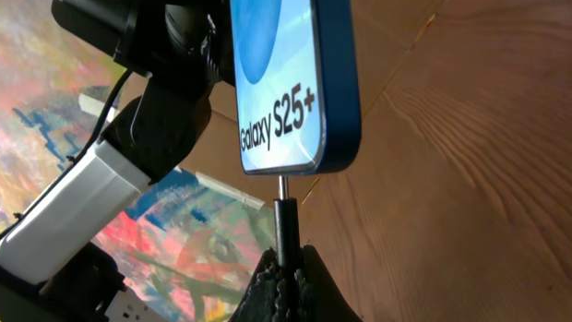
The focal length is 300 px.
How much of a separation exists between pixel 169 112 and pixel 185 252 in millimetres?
995

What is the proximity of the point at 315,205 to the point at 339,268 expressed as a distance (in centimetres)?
27.3

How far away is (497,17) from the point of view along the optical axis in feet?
1.60

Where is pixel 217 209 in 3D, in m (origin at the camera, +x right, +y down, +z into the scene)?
(-0.231, 0.165, 1.005)

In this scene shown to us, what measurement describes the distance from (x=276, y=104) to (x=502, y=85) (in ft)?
1.52

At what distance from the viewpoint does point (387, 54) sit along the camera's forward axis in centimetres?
74.5

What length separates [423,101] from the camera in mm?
578

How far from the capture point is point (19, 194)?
1.01 meters

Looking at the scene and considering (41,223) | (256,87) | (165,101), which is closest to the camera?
(256,87)

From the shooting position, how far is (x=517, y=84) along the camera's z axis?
1.289 feet

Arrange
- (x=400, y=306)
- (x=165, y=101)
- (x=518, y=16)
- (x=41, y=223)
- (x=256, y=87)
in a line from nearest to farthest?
(x=256, y=87) < (x=165, y=101) < (x=41, y=223) < (x=400, y=306) < (x=518, y=16)

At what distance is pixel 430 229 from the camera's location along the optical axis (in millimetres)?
417

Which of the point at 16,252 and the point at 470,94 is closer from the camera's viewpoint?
the point at 16,252

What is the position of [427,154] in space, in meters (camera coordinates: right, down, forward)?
(0.233, -0.011, 0.494)

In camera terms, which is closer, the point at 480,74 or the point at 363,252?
the point at 480,74

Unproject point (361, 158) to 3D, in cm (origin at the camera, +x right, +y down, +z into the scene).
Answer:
(17.9, -0.7, 71.5)

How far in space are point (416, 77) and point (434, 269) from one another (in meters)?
0.43

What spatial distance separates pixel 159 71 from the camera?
0.23m

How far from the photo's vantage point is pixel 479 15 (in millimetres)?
540

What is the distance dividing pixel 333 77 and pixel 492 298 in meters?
0.35

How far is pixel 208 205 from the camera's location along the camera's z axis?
1.00 m

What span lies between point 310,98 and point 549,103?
0.41m

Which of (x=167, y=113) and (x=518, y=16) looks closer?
(x=167, y=113)
